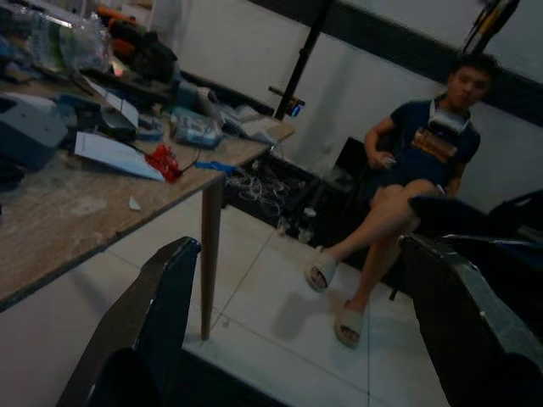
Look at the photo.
The camera's distance to the spot at (433, 137) is greater than its distance to the spot at (18, 145) by 123.5cm.
Looking through the camera, the spot at (249, 319) is about 113.6cm away.
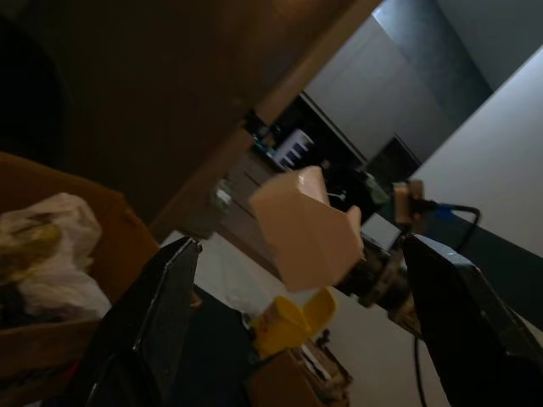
The camera's distance to the spot at (164, 51) is greater than its distance to the spot at (38, 286) by 37.0cm.
Looking through the camera, the spot at (133, 97) is about 82.1cm away.
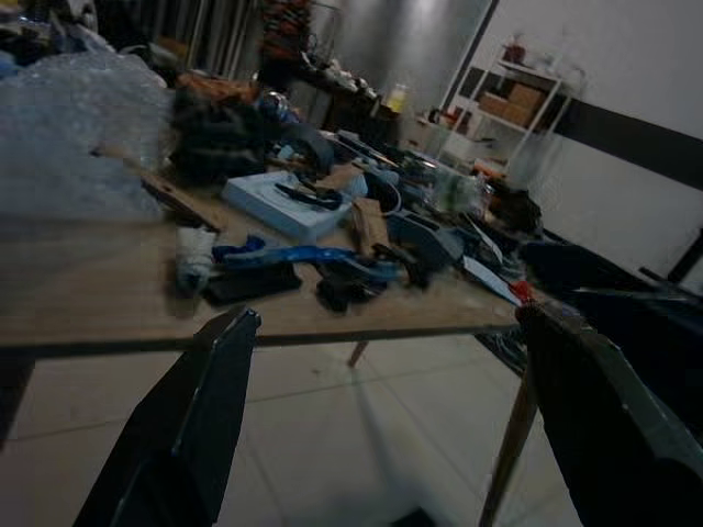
The camera's distance to the spot at (125, 135) is greater than its distance to the spot at (85, 292) by 11.0cm.
Looking through the camera, the spot at (32, 321) is about 26.0cm away.
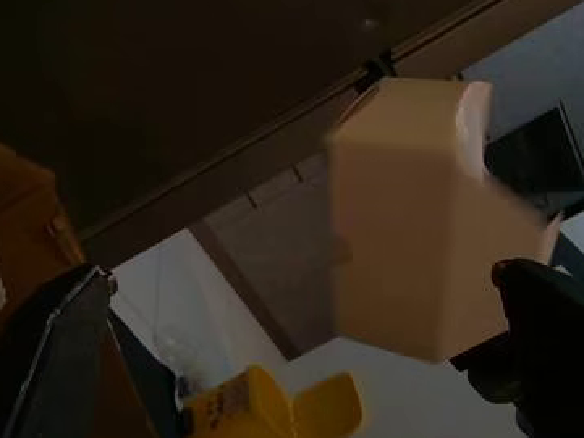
Looking through the camera, the spot at (338, 65) is about 72.7cm away.
